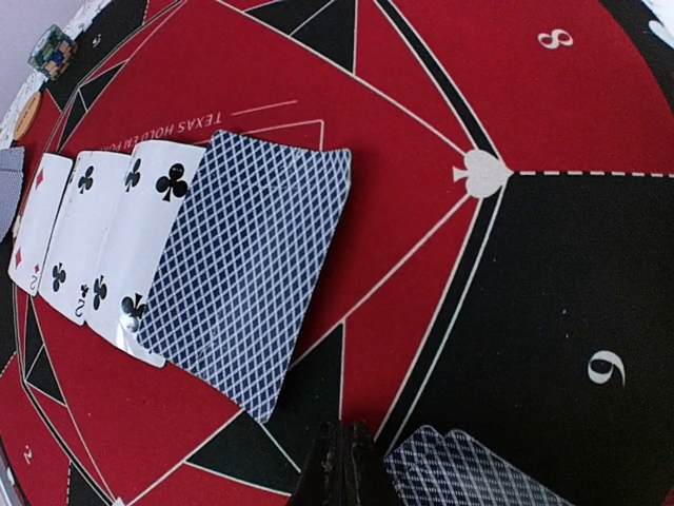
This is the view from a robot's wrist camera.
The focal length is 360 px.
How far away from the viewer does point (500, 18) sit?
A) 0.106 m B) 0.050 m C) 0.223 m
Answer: A
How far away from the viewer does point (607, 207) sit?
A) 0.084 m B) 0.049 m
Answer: A
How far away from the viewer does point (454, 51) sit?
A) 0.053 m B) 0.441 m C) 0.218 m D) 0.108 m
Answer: D
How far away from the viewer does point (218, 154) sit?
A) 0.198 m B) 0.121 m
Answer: B
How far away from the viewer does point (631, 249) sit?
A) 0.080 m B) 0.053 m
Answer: A
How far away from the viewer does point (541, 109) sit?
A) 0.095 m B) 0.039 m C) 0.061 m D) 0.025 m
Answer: A
